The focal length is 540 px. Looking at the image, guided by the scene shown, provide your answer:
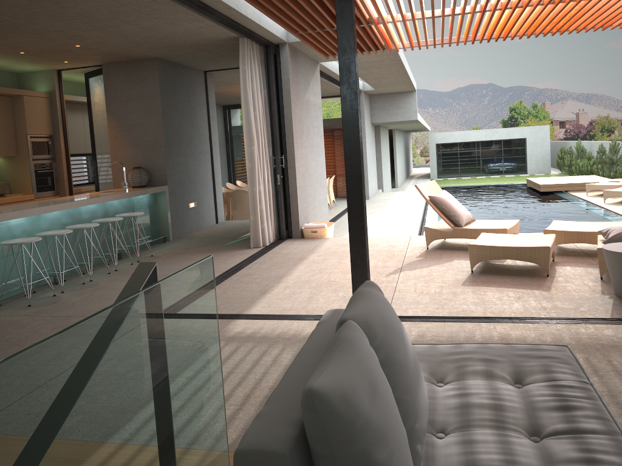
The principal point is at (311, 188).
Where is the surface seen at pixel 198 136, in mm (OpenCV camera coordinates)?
(-2071, -941, 9866)

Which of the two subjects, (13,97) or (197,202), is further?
(197,202)

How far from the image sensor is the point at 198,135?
389 inches

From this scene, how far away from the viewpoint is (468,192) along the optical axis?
1667cm

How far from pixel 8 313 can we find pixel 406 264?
403 cm

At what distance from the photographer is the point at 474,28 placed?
7471 mm

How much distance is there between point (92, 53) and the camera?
7.87 metres

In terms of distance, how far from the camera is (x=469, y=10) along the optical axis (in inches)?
244

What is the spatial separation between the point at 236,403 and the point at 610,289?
3433 millimetres

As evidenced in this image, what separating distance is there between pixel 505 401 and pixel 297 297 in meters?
3.18

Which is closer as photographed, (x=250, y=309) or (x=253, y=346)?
(x=253, y=346)

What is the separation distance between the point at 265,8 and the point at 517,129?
28.6 m

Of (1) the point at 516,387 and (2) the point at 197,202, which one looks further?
(2) the point at 197,202

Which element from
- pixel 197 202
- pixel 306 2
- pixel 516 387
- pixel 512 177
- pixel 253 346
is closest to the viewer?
pixel 516 387

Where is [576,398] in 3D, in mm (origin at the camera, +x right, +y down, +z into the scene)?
(951, 756, 1926)

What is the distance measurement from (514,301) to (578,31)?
196 inches

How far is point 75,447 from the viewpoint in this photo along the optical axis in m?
1.24

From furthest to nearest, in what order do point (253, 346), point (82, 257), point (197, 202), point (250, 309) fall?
point (197, 202) > point (82, 257) > point (250, 309) > point (253, 346)

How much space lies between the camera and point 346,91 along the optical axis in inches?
152

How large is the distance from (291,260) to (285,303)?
1.87 meters

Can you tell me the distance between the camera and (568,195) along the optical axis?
46.1 feet

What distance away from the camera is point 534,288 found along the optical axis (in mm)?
4787

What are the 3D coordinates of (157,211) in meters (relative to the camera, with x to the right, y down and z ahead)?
(-2.47, 0.38, 8.66)
